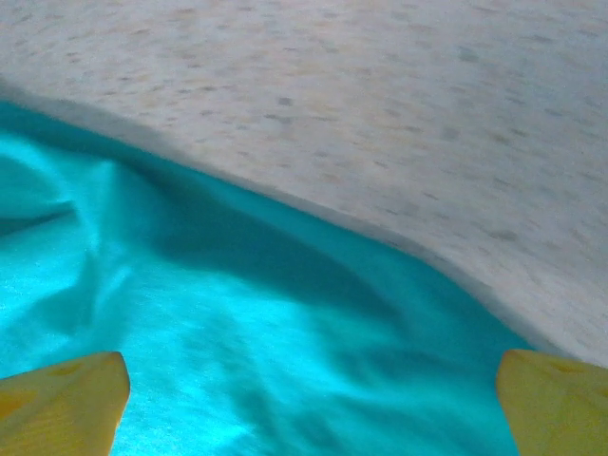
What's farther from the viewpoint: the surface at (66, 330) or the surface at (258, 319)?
The surface at (66, 330)
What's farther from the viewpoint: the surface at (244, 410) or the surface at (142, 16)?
The surface at (142, 16)
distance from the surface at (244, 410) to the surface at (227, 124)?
12.6 cm
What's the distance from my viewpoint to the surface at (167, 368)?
15.1 cm
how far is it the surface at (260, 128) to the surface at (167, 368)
11.0 cm
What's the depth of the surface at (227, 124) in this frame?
17.2 cm
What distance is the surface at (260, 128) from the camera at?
16.9 cm
